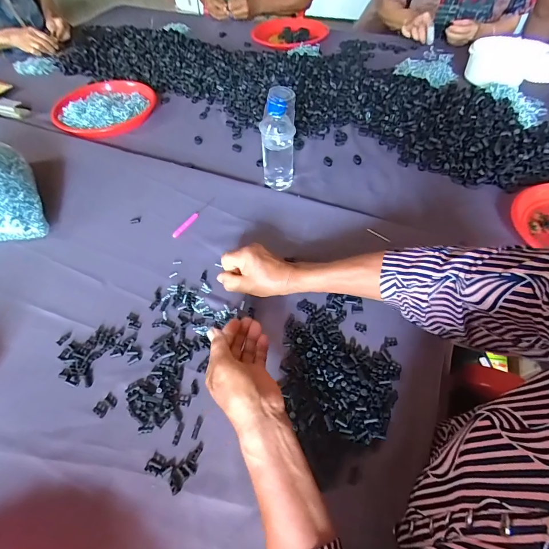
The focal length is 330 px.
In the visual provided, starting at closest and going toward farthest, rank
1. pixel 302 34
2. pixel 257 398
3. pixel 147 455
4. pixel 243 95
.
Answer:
pixel 257 398
pixel 147 455
pixel 243 95
pixel 302 34

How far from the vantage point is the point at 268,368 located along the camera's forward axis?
43.9 cm

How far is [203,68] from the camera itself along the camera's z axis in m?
0.95

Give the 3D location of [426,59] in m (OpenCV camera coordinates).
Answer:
(0.477, -0.676, 1.024)

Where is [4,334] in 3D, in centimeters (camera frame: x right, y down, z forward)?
(-39.3, 8.8, 47.6)

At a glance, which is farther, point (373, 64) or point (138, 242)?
point (373, 64)

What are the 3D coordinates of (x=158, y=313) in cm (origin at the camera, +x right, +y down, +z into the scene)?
(-17.2, 5.7, 48.6)

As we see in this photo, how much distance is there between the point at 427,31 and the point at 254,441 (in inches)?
52.89

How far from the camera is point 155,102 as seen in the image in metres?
0.91

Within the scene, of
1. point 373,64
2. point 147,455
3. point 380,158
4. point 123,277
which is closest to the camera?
point 147,455

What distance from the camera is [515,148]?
2.316ft

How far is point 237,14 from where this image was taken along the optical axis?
125.9cm

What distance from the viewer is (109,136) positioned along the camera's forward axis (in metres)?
0.77

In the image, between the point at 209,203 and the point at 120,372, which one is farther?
the point at 209,203

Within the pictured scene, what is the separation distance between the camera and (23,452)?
1.256 feet

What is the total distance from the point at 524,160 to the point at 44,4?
1722 mm

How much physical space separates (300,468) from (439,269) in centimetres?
25.8

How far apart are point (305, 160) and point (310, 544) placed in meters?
0.67

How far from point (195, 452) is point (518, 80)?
4.253 ft

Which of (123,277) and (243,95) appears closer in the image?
(123,277)

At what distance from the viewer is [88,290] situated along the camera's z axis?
0.52 metres

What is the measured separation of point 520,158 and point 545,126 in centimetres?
20.1

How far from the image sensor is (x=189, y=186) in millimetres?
660
